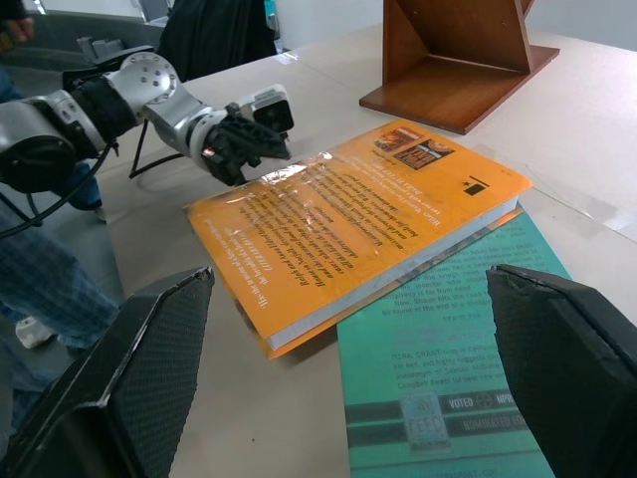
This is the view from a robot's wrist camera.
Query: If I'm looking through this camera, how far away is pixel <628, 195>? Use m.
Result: Pixel <628, 195> sits about 0.344 m away.
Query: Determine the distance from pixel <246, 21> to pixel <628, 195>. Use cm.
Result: About 102.2 cm.
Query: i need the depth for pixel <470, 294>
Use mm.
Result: Close to 284 mm.
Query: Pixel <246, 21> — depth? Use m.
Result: 1.067 m or so.
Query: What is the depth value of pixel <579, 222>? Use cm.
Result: 33.2 cm.
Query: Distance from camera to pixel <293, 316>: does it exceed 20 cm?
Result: yes
